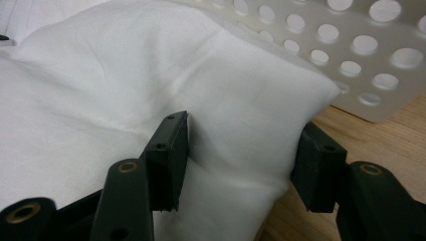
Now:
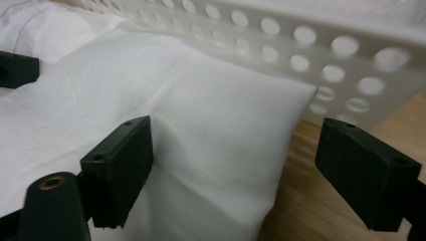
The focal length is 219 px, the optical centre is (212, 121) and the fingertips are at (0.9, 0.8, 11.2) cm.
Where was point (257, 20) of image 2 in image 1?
out of view
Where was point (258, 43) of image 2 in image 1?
[284, 11]
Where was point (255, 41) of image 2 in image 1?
[280, 9]
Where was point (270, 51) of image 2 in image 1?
[297, 20]
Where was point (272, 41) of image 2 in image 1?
[301, 8]
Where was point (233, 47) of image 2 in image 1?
[256, 17]
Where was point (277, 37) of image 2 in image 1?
[308, 2]
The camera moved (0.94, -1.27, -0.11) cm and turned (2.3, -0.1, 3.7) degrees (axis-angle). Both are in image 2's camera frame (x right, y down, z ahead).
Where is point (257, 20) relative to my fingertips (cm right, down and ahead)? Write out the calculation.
Same point in image 1: out of view, so can't triangulate
Estimated depth: about 9.6 cm
Right of the camera = (x - centre x) * depth / focal length = (257 - 212) * 9.6 / 219 = 2.0 cm
Down from the camera = (y - centre y) * depth / focal length = (20 - 121) * 9.6 / 219 = -4.4 cm
Offset = (right, down, depth) - fingertips = (2.0, -4.4, 9.6) - (0.9, 0.8, 11.2) = (1.1, -5.2, -1.6) cm
Would the fingertips close on that exact spot? no
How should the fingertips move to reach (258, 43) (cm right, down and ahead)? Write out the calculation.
Same point in image 1: (284, 11)
Lens distortion: small
With the camera's turn undone = (284, 11) rotated by (-2.3, 0.1, -3.7) degrees = (276, 17)
Parallax in y = 17 - 43 = -26 px
Pixels from centre = 17 - 121 = -104 px
Depth = (focal length * move down - pixels from centre * move ahead) / parallax = (219 * (-1.27) - (-104) * (-0.11)) / (-26) = (-278.13 - 11.44) / (-26) = -289.57 / (-26) = 11.1 cm
Right of the camera = (x - centre x) * depth / focal length = (258 - 212) * 11.1 / 219 = 2.3 cm
Down from the camera = (y - centre y) * depth / focal length = (43 - 121) * 11.1 / 219 = -4.0 cm
Offset = (right, down, depth) - fingertips = (2.3, -4.0, 11.1) - (0.9, 0.8, 11.2) = (1.4, -4.8, -0.1) cm
Would the fingertips close on that exact spot? no
